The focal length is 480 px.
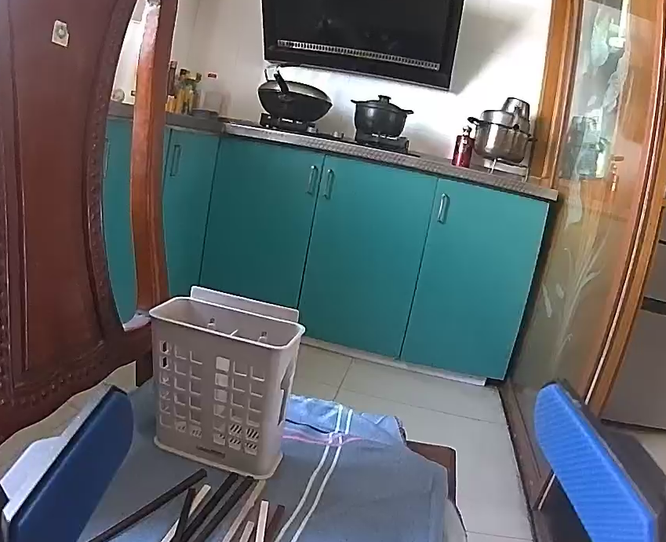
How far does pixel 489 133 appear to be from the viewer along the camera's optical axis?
1.921 m

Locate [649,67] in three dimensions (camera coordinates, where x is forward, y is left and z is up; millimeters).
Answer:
(861, -728, 459)

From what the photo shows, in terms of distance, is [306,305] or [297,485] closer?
[297,485]

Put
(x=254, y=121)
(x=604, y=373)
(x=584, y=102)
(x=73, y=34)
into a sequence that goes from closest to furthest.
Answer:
(x=73, y=34), (x=604, y=373), (x=584, y=102), (x=254, y=121)

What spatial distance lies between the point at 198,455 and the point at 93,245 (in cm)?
24.2

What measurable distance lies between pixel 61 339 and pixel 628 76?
1322 millimetres

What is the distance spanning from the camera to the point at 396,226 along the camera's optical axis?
5.587 ft

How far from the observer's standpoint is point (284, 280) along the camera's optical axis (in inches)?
71.93

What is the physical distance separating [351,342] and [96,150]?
147.2 centimetres

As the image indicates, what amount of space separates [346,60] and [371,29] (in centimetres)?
19.8

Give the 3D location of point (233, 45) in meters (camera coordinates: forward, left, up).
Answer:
(2.164, 0.495, 1.106)

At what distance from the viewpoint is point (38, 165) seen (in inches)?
14.58

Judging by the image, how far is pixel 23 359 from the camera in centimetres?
36.1

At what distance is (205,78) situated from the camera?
87.14 inches

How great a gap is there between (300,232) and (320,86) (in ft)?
2.598

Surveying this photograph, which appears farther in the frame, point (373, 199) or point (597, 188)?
point (373, 199)

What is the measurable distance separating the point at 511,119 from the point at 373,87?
647mm

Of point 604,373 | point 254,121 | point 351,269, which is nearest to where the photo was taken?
point 604,373

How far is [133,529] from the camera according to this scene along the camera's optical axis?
341mm

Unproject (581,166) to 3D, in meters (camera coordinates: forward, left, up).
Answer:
(1.376, -0.796, 0.329)

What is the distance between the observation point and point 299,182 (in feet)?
5.709

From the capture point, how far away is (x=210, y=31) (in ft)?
7.122
